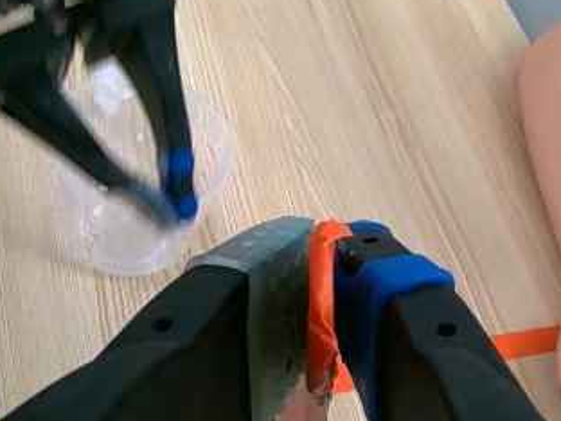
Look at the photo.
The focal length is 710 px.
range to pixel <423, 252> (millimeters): 514
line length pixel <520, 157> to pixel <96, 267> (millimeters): 380
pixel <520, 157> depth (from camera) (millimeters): 613
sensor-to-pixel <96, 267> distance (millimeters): 426
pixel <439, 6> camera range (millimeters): 707
